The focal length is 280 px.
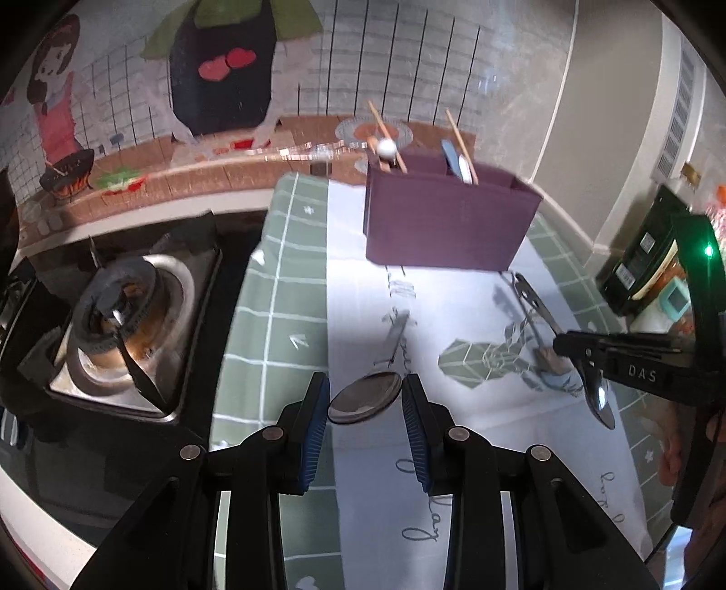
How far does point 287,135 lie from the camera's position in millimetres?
347

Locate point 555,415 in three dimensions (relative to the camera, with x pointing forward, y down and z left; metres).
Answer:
(0.196, 0.098, -0.173)

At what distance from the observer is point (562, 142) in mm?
330

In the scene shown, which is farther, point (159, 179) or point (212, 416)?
point (159, 179)

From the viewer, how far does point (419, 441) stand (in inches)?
3.27

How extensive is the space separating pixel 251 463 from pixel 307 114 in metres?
0.42

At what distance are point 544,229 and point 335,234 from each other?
33.4cm

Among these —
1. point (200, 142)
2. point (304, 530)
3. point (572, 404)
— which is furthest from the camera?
point (200, 142)

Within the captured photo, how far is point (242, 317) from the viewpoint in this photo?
21.8 centimetres

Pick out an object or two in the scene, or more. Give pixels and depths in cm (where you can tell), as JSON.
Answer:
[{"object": "purple holder", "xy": [445, 223], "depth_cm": 25.9}, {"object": "dark spoon", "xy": [363, 402]}, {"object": "tablecloth", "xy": [291, 272], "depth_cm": 27.0}]

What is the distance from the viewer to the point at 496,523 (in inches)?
1.64

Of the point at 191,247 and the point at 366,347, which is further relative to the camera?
the point at 191,247

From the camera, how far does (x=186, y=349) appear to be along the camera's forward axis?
196mm

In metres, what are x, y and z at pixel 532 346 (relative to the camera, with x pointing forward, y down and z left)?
(0.247, 0.041, -0.172)

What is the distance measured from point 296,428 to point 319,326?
0.16 metres

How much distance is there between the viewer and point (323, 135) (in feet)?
1.17

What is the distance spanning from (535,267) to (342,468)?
0.34 meters

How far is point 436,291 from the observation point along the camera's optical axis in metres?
0.28
